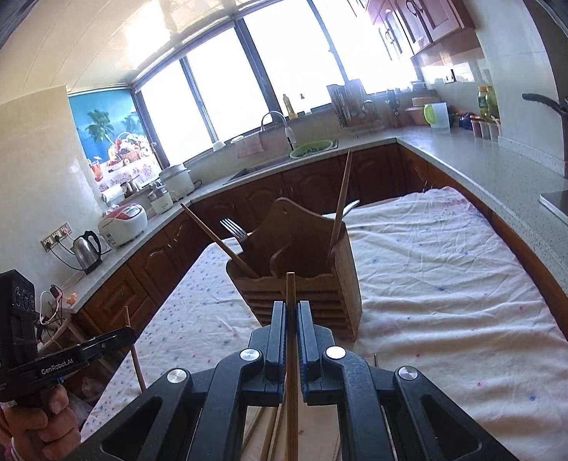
Seen from the camera, of pixel [383, 137] and pixel [242, 125] the further one is pixel [242, 125].
The picture puts pixel [266, 137] at a depth of one hundred eighty-three centimetres.
Measured point to point, pixel [242, 125] and pixel [122, 201] are one hundred twenty-five centimetres apart.
